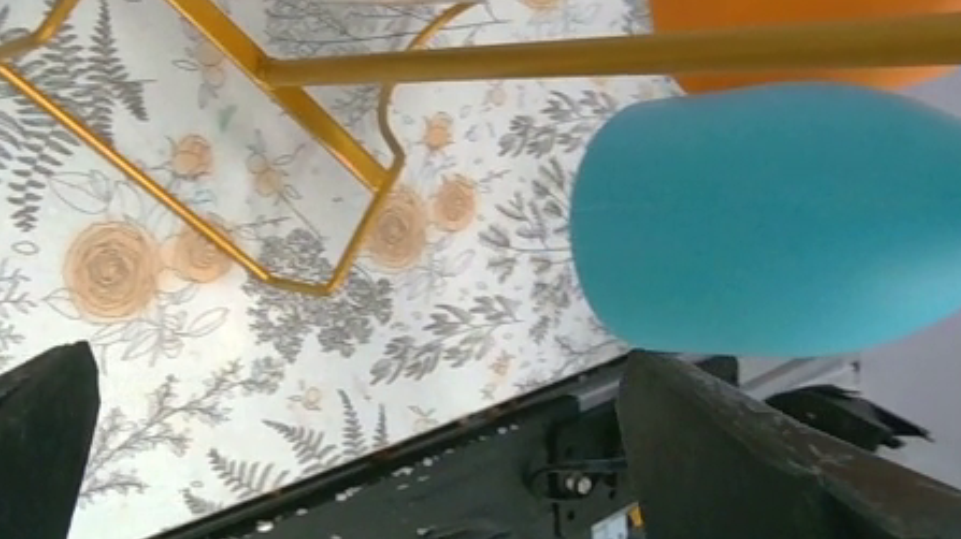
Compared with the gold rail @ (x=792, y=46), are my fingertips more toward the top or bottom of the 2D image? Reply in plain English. The fingertips are nearer the bottom of the 2D image than the gold rail @ (x=792, y=46).
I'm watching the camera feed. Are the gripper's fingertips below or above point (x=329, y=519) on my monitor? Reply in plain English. In the photo, the gripper's fingertips are above point (x=329, y=519).
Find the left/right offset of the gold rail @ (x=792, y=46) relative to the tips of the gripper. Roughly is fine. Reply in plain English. Looks like 9 centimeters right.
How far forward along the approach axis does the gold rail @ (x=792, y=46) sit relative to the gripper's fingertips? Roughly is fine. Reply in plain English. Looks like 8 centimeters.
